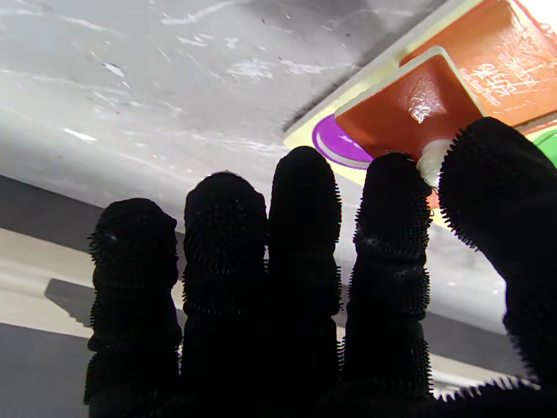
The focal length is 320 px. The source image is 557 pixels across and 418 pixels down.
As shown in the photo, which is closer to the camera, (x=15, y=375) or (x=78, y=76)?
(x=78, y=76)

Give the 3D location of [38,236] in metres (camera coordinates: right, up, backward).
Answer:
(-0.287, -0.033, -0.389)

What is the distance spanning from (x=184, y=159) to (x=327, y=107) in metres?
0.13

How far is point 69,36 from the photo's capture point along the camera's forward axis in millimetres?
134

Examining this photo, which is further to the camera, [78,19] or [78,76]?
[78,76]

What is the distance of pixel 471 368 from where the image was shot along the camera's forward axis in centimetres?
74.1

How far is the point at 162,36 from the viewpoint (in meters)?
0.12

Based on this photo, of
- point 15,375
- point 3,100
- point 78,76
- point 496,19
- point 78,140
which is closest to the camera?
point 496,19

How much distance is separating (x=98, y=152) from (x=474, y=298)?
52.1 centimetres

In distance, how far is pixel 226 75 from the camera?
0.442ft

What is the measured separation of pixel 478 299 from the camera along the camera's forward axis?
1.515 feet

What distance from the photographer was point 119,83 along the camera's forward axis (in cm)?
15.8

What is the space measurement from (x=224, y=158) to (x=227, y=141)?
2.3 cm

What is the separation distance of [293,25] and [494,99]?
0.07 m

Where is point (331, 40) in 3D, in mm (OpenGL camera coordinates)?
(18, 57, -106)

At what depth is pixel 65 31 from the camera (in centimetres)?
13.2

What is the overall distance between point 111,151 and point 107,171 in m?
0.06

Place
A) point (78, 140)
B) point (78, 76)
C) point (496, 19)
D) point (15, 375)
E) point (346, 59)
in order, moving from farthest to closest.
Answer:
point (15, 375) → point (78, 140) → point (78, 76) → point (346, 59) → point (496, 19)

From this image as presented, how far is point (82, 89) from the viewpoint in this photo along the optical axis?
0.17 m

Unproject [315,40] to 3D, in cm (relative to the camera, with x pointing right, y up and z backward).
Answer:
(1.3, 5.7, -10.8)

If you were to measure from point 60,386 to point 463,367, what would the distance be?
2.611 ft

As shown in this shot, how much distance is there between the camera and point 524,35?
86 millimetres
